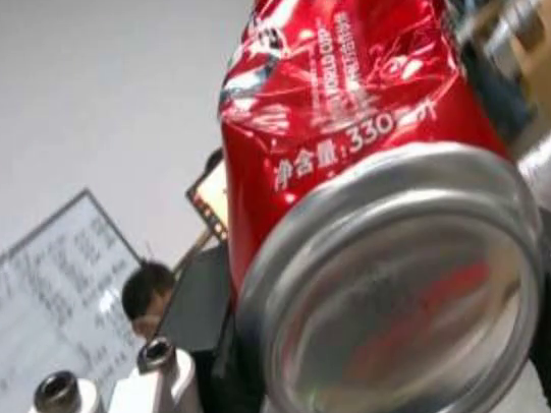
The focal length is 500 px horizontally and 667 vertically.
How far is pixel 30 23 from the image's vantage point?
298.2 centimetres

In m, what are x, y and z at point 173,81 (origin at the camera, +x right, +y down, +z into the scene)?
(-0.678, -0.642, 3.486)

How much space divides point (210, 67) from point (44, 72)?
1203mm

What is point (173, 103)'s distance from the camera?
11.166 ft

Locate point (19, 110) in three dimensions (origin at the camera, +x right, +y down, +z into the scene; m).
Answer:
(-1.299, -0.373, 2.714)

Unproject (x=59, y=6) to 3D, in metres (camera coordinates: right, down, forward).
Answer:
(-1.291, -0.913, 3.158)

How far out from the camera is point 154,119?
3.243m

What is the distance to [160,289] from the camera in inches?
68.74

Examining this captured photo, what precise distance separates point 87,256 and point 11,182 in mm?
442

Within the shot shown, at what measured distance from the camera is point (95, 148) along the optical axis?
2.898 meters

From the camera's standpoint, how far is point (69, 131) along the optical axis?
2.843 metres

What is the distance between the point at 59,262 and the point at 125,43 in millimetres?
1367

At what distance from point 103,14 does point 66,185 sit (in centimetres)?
107.5

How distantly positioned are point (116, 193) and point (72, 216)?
308 mm

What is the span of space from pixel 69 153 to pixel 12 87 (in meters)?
0.370

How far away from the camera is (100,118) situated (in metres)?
3.004

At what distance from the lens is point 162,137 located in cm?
322.2

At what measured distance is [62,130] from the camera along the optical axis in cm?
281.8
